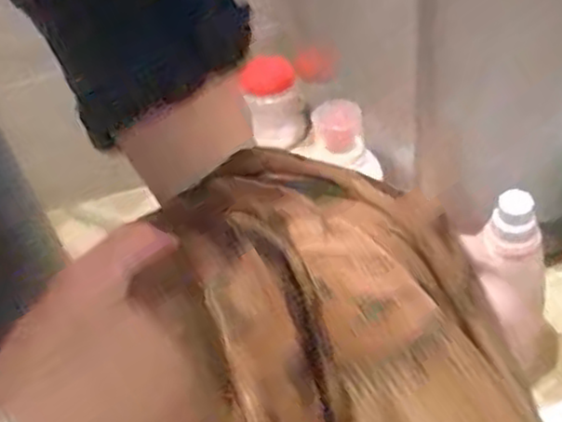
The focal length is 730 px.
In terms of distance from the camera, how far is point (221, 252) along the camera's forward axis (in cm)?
23.8

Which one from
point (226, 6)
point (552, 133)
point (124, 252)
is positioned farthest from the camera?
point (552, 133)

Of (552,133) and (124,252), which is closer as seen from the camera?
(124,252)

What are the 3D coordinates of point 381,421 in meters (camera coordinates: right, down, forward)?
(0.034, 0.072, 0.244)

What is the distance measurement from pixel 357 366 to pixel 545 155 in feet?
2.756

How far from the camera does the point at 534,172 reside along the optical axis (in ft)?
3.320

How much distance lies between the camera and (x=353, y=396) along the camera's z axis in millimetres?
242

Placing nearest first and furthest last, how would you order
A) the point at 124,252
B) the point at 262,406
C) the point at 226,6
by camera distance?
the point at 262,406 < the point at 124,252 < the point at 226,6

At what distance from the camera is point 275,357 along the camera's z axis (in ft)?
0.739

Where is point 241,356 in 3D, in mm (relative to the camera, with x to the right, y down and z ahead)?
(-12, 43, 218)

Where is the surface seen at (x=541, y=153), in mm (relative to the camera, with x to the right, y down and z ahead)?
(366, -81, 999)

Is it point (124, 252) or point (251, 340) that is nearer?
point (251, 340)

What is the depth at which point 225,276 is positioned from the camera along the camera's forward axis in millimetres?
233

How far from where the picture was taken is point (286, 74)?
1021mm

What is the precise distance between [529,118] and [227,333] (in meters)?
0.873

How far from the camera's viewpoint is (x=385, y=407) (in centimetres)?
24.3

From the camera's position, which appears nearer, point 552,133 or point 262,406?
point 262,406

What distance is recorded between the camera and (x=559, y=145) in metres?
0.977

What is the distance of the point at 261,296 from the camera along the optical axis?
0.229 metres

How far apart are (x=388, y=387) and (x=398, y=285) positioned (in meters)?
0.035
